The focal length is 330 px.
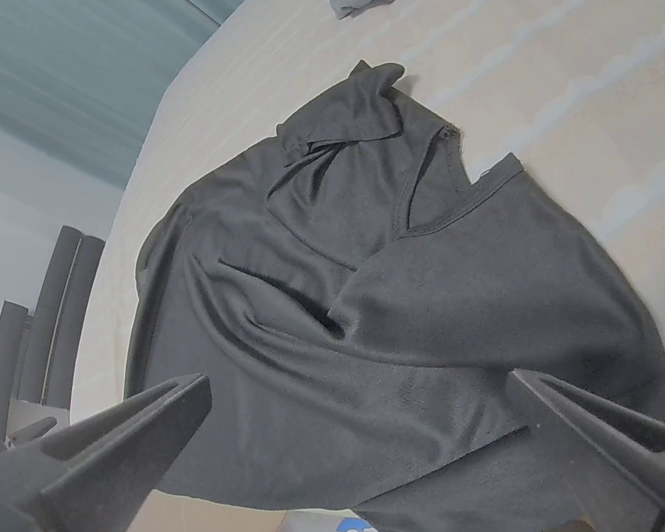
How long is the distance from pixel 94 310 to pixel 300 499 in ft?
2.771

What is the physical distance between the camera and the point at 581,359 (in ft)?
0.395

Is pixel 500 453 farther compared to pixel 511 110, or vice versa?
pixel 511 110

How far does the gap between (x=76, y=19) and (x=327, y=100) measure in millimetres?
1904

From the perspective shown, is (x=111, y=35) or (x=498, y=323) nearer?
(x=498, y=323)

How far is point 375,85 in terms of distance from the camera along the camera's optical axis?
24.3cm

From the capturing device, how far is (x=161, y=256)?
46.6cm

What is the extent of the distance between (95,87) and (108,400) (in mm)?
1889

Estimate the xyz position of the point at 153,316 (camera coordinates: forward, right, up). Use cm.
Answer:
(44.1, -25.6, -7.8)

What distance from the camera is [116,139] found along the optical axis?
6.169 feet

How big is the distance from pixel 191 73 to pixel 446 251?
4.031ft

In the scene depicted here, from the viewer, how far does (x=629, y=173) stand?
0.410 ft

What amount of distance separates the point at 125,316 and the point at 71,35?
1746 mm

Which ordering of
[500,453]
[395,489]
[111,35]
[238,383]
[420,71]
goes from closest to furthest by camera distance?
1. [500,453]
2. [395,489]
3. [420,71]
4. [238,383]
5. [111,35]

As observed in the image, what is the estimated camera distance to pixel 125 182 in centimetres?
226.5

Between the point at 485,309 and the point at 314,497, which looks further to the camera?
the point at 314,497

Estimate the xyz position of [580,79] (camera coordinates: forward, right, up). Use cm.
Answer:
(15.0, 15.6, 11.2)

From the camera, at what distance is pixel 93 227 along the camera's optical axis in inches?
83.34

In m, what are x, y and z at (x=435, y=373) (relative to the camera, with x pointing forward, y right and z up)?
(0.170, 0.055, -0.059)

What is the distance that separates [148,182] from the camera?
78.1 cm

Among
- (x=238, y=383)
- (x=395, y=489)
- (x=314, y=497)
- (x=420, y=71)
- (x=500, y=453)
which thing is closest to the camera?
(x=500, y=453)

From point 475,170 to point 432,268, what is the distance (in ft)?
0.232

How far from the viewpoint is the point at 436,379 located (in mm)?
169
